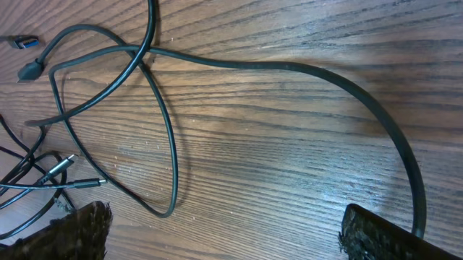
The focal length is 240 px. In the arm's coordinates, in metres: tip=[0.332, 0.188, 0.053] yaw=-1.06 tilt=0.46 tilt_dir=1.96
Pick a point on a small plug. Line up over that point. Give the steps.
Small plug: pixel (30, 73)
Spot straight below the gripper: (274, 151)
Error right in the picture ≈ -0.259 m
Error up in the picture ≈ 0.033 m
Picture right, in the arm's axes = (cos(yaw), sin(yaw)) = (cos(-1.06), sin(-1.06)) = (0.489, -0.872)
Picture up, in the arm's axes = (-sin(yaw), cos(yaw)) = (0.872, 0.489)
Move = error right · picture right + error up · picture up = -0.259 · (0.489, -0.872) + 0.033 · (0.872, 0.489) = (-0.098, 0.242) m
New position = tip + move = (0.332, 0.188) + (-0.098, 0.242) = (0.234, 0.430) m
Length of the move = √((-0.098)² + 0.242²) = 0.261 m
Already lined up (within 0.02 m)? 0.261 ≥ 0.02, so no
